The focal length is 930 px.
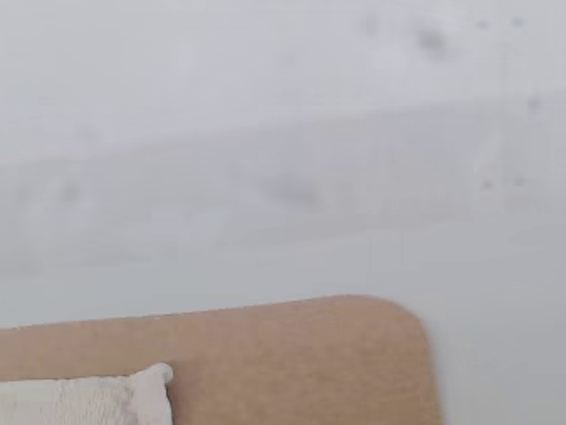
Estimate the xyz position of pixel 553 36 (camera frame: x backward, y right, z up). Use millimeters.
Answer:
(-730, 225, 146)

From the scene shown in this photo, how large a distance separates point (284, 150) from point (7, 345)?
39.4 centimetres

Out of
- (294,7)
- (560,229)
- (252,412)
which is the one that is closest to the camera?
(252,412)

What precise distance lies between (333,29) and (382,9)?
0.141ft

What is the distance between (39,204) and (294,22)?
0.29 meters

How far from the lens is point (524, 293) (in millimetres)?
436

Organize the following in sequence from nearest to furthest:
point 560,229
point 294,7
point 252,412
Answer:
point 252,412, point 560,229, point 294,7

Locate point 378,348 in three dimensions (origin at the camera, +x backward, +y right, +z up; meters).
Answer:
(-0.412, 0.043, -0.061)

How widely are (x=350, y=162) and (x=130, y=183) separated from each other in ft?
0.64

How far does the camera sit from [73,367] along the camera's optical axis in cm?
43.0

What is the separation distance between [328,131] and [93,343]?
39.1 centimetres

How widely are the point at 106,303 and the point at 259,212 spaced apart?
37.2cm

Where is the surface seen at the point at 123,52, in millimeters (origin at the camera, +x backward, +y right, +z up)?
(-748, -131, 132)

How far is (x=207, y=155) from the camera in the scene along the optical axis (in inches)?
31.61

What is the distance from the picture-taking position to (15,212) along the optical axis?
2.762 ft

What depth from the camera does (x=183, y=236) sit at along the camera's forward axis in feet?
2.80

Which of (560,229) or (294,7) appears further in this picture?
(294,7)

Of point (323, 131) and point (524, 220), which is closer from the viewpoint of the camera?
point (524, 220)

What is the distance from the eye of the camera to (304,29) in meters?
0.73

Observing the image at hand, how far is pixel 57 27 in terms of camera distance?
0.73 m

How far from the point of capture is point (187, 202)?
32.73 inches

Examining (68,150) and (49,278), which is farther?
(68,150)

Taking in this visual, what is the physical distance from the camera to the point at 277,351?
1.379ft
